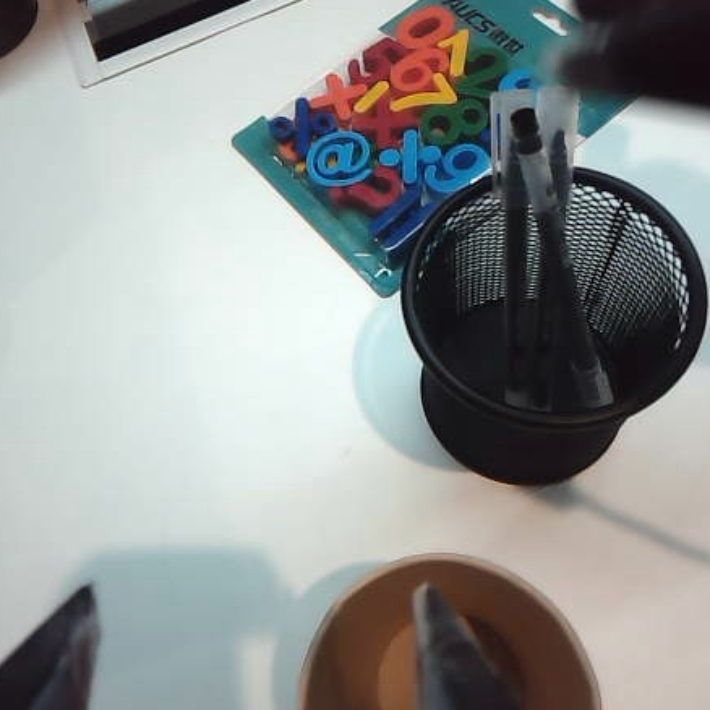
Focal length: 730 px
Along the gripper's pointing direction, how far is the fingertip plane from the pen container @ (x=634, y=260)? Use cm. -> 16.7 centimeters
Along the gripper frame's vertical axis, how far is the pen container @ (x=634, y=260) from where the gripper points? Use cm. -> down: 2.4 centimeters
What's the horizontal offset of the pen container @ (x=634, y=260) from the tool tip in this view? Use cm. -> right: 11.3 centimeters
